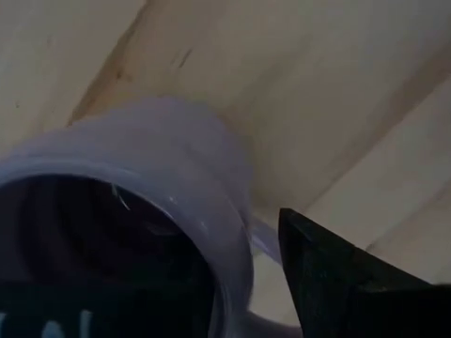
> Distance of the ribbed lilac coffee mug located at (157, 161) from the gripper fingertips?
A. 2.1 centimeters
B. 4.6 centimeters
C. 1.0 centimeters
B
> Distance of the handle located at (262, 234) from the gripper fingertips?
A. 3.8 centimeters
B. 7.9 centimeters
B
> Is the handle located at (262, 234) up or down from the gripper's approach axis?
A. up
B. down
B
